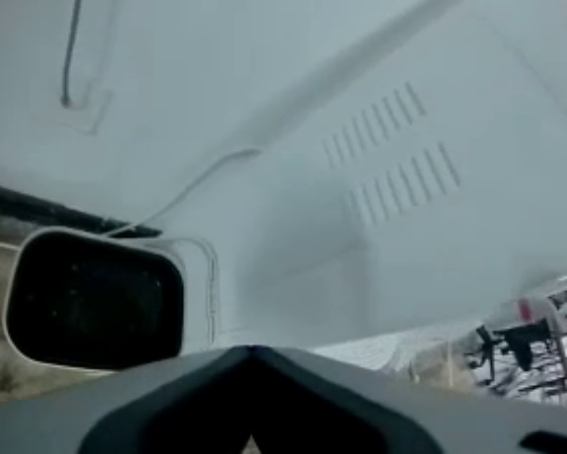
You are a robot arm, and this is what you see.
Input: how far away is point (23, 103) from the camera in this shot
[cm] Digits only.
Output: 25.8
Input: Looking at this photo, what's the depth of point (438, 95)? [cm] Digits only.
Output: 25.7
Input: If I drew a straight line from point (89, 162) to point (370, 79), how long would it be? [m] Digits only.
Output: 0.386
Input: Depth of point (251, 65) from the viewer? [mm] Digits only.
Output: 304
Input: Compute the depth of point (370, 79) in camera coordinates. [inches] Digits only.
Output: 12.4
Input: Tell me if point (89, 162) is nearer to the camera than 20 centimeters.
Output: No.
